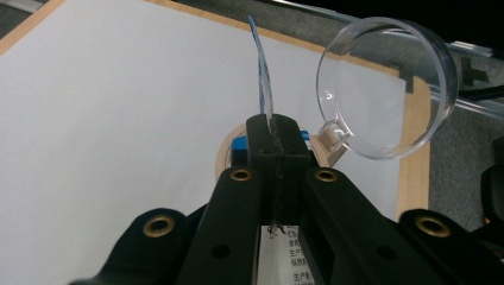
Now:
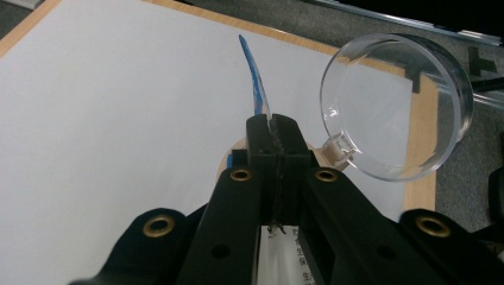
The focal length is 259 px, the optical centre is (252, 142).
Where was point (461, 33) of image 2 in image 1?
[454, 44]
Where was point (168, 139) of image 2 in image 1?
[168, 131]
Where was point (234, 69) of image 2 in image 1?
[234, 67]
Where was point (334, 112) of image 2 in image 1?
[330, 95]
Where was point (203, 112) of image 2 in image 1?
[203, 106]
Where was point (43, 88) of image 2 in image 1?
[46, 81]
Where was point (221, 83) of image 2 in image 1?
[221, 80]
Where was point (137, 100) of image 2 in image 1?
[138, 94]
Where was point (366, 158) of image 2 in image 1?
[360, 141]
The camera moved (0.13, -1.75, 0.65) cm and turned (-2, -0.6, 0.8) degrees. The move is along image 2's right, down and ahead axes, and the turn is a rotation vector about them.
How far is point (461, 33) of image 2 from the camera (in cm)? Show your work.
Match in image 1: (454, 44)
Lens distortion: small
With the camera's turn undone = (454, 44) rotated by (2, 0.6, -0.8) degrees = (460, 30)
Disparity in y = 30 - 33 = -3 px, too small to triangulate
Depth by eye ≈ 114.4 cm
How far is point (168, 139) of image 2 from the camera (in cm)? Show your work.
Match in image 1: (168, 131)
Lens distortion: small
With the camera's turn undone = (168, 131) rotated by (2, 0.6, -0.8) degrees = (171, 123)
Disparity in y = 123 - 139 = -16 px
Pixels from centre = 123 - 142 = -19 px
Depth = (focal length * move down - pixels from centre * move ahead) / disparity = (259 * (-1.75) - (-19) * 0.65) / (-16) = (-453.25 - (-12.35)) / (-16) = -440.9 / (-16) = 27.6 cm
